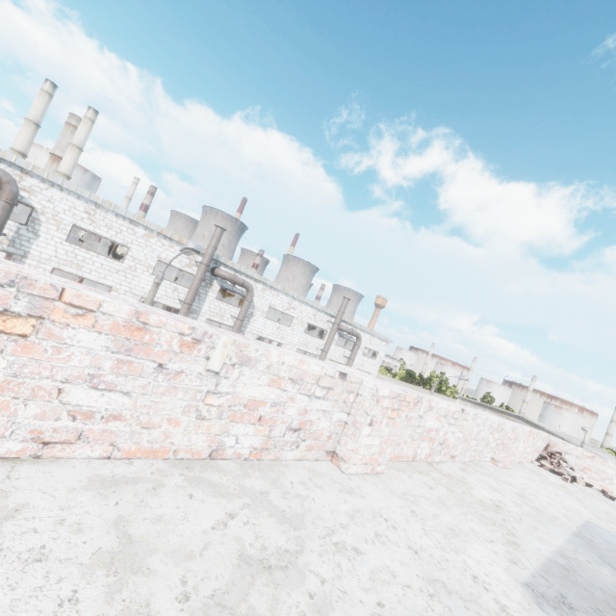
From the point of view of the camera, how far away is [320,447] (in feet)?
8.71

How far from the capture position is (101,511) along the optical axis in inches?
51.2

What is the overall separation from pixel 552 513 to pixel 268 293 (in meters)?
22.1

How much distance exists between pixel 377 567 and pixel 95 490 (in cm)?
148

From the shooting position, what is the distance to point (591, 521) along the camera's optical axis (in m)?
4.46

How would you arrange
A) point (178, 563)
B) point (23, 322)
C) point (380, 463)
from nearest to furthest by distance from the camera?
point (178, 563), point (23, 322), point (380, 463)

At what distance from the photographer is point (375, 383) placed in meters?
2.82

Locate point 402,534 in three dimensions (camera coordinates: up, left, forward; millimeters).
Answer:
(-1525, -638, 2072)

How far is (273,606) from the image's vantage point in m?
1.20

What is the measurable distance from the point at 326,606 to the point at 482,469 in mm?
4688

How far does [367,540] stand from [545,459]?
874cm

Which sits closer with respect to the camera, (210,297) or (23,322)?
(23,322)

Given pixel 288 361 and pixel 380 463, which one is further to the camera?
pixel 380 463

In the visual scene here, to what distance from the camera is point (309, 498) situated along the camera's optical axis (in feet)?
6.72

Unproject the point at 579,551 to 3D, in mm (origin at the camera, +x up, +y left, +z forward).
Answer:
(-2452, -2743, 3107)

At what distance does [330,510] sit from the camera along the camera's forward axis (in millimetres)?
2006

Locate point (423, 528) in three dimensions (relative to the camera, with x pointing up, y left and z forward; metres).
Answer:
(-1.62, -0.85, 2.27)

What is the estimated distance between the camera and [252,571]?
1.31 m

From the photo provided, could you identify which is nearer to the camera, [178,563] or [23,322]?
[178,563]

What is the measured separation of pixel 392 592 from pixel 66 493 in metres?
1.59

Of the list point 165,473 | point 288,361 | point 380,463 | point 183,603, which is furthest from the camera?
point 380,463

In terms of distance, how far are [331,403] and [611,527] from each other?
529cm

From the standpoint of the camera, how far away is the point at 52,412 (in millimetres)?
1436
